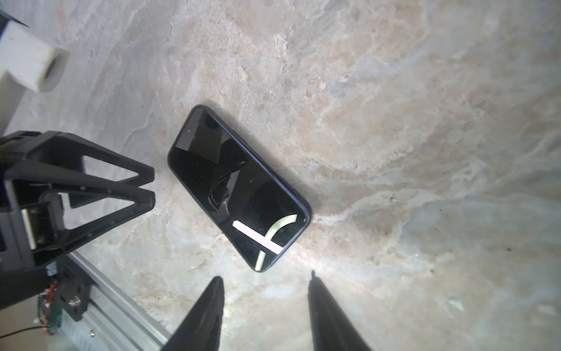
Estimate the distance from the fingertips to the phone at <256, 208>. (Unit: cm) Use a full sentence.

Right now, the phone at <256, 208> is 9 cm from the gripper tips.

